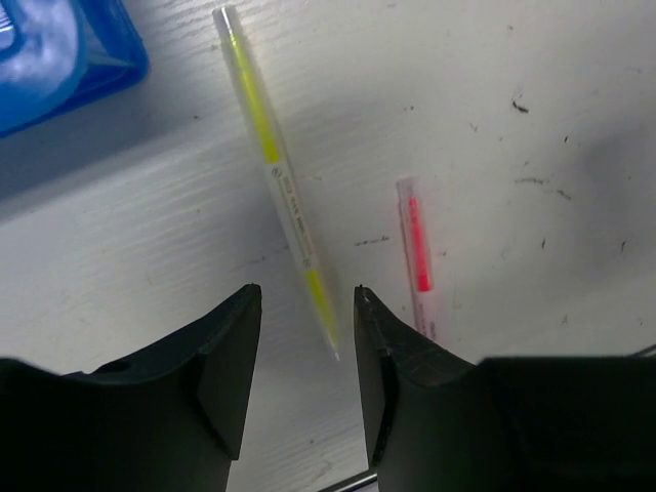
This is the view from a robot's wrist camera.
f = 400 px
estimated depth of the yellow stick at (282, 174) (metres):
0.16
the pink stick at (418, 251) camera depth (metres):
0.19
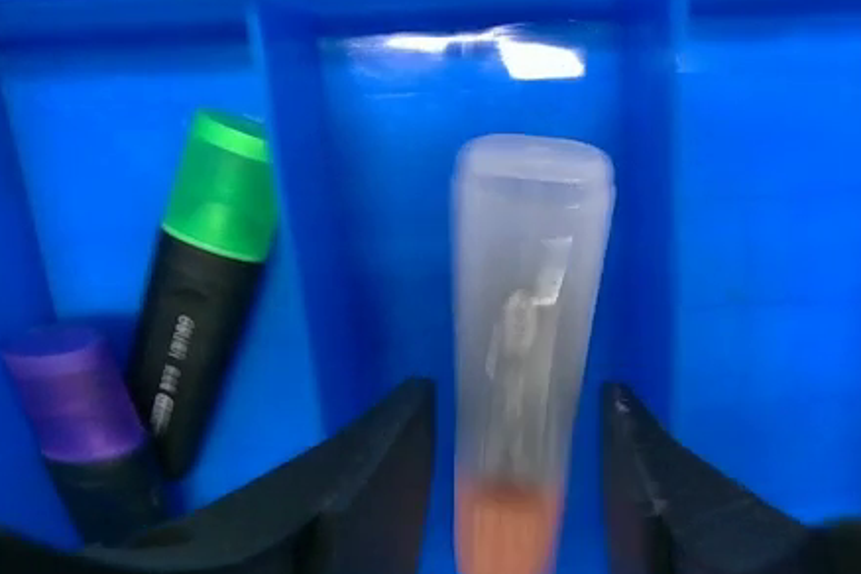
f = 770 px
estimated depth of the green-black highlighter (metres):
0.20
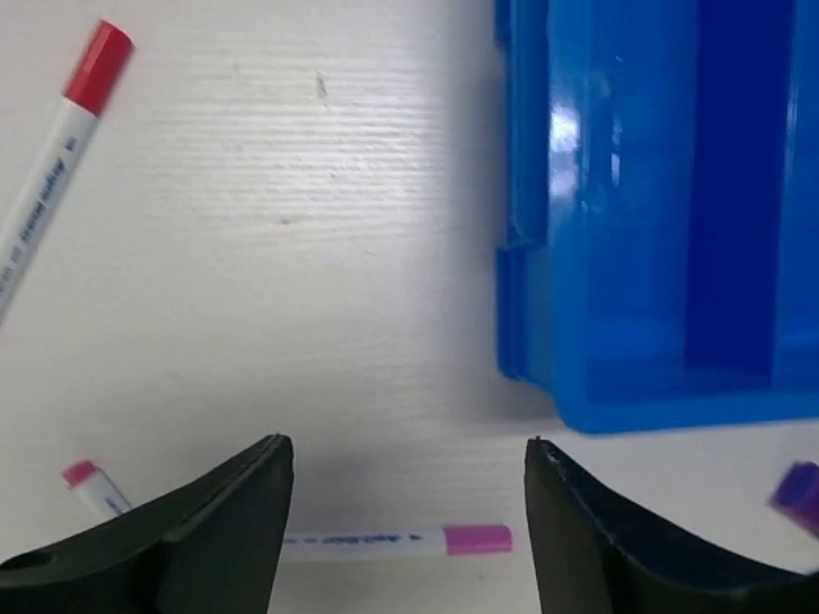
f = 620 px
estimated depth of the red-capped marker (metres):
0.22
